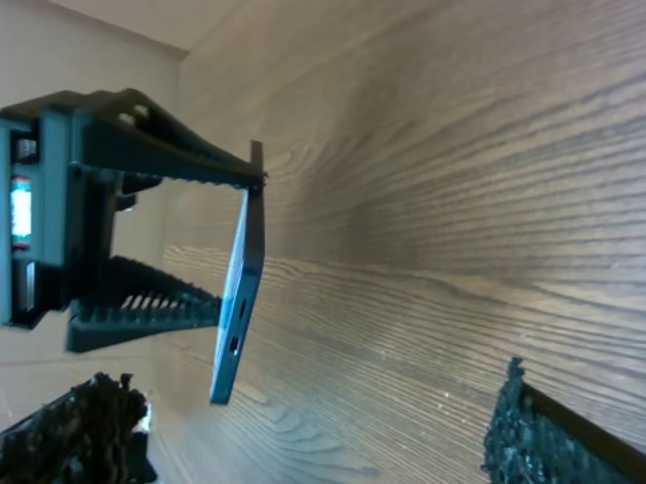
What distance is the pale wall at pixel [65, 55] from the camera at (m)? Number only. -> 0.765
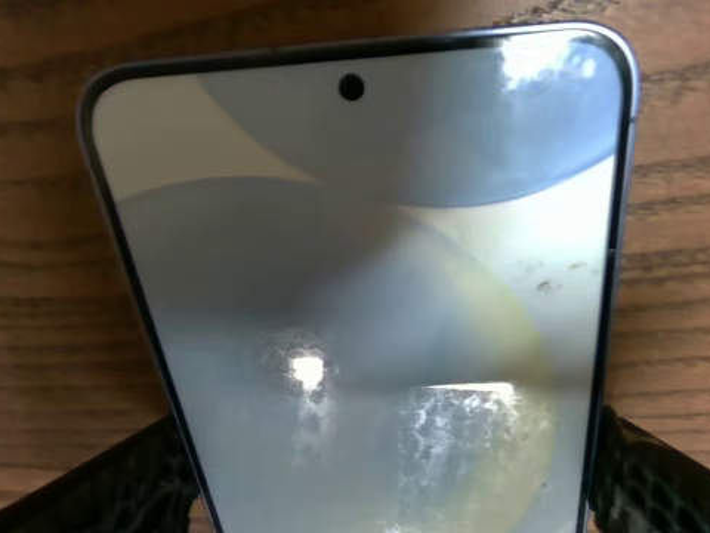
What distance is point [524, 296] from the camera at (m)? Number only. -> 0.076
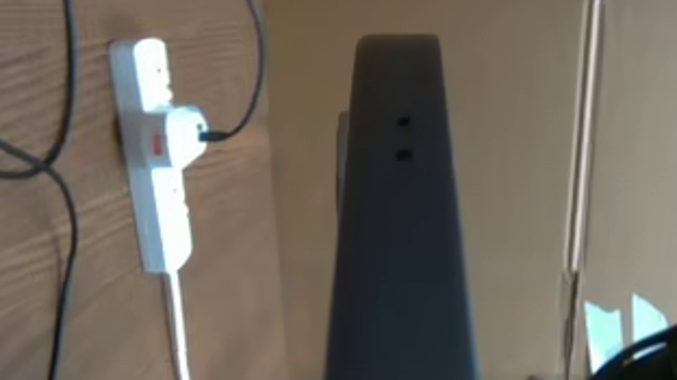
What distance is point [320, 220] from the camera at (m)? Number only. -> 1.058
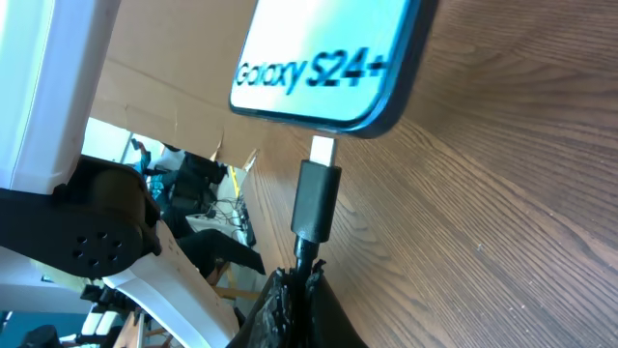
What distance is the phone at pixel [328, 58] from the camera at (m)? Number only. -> 0.073
